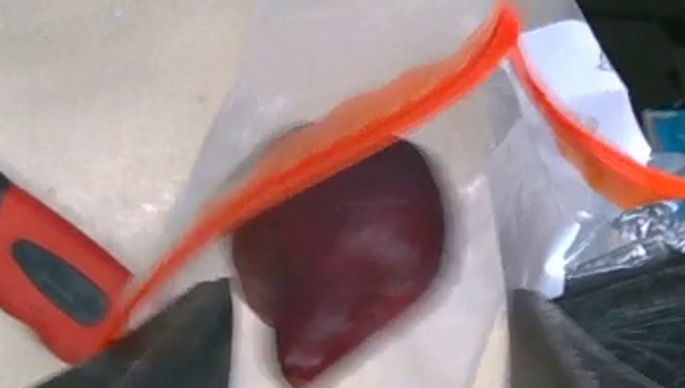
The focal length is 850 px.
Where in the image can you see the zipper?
[392, 107]

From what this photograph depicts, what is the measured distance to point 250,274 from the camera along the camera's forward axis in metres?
0.167

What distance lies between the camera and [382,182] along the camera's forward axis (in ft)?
0.518

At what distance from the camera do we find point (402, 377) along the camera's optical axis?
1.362 feet

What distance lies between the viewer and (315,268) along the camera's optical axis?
0.155m

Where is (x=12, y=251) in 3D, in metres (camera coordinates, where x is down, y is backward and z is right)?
(0.017, -0.270, -0.100)

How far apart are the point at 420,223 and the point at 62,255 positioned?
16.1 cm

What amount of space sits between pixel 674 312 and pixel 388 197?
55mm

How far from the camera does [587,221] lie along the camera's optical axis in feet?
0.547

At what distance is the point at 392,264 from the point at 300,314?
19mm

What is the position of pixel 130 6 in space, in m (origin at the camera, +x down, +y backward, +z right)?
(-0.064, -0.292, -0.071)

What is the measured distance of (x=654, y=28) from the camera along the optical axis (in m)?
0.369

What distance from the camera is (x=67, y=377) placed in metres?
0.103

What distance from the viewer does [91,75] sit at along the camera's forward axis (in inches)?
11.37
